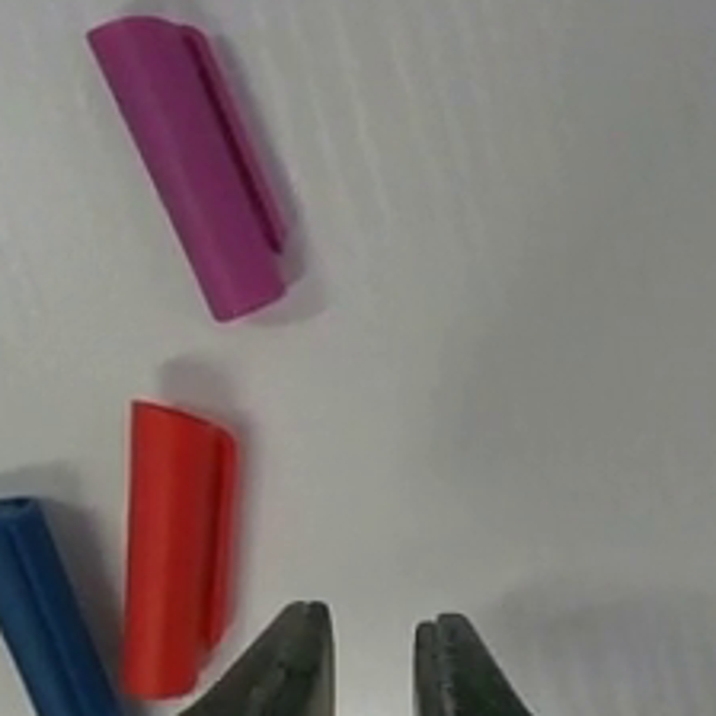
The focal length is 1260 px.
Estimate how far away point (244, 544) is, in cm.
18.3
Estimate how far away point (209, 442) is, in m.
0.176
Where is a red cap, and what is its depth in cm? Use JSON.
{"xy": [183, 455], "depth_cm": 17.4}
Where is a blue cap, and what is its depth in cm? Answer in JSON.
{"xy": [4, 535], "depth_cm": 17.6}
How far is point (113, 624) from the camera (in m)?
0.186
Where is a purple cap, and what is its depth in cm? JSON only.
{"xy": [167, 81], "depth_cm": 16.6}
